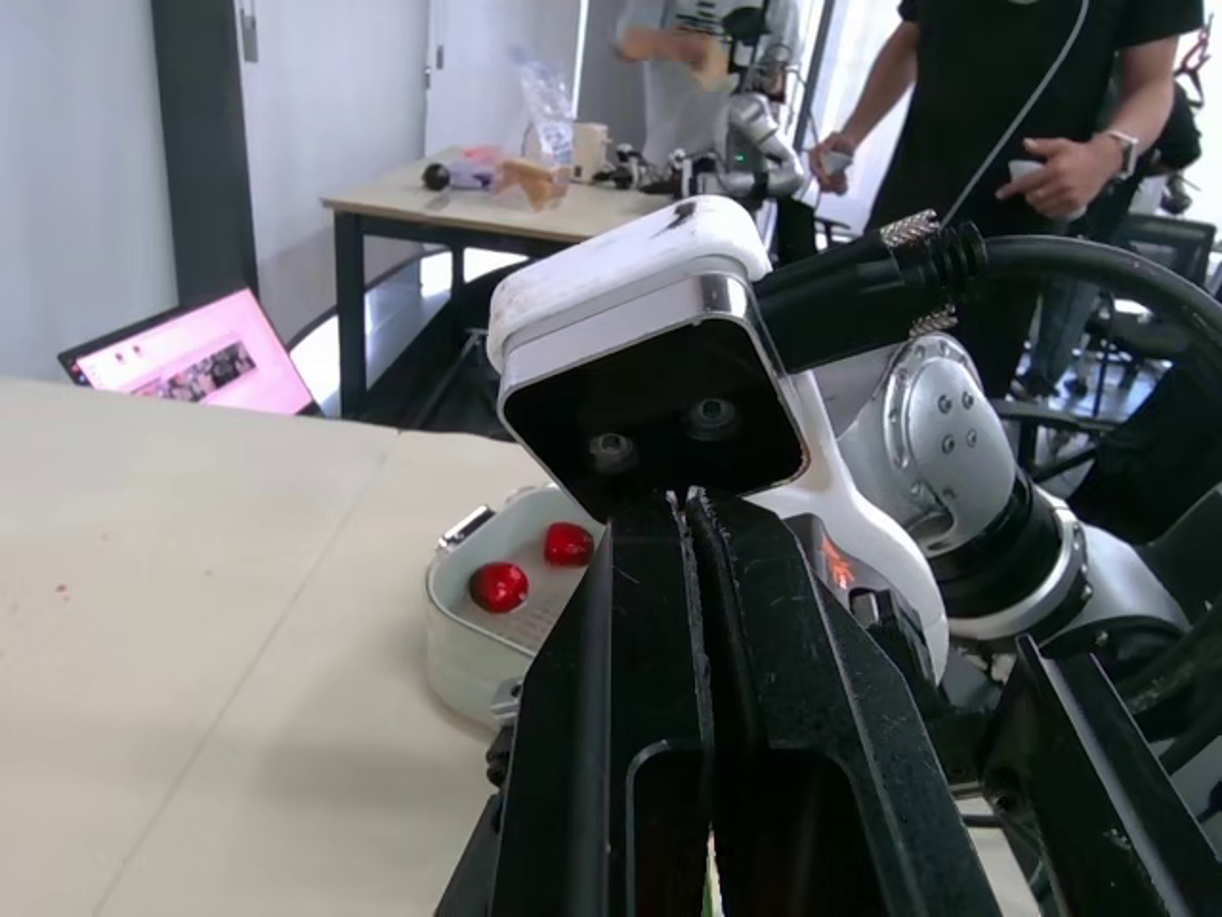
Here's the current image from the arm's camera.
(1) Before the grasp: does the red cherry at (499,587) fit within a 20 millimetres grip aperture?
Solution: no
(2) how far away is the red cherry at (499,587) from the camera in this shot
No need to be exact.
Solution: approximately 400 millimetres
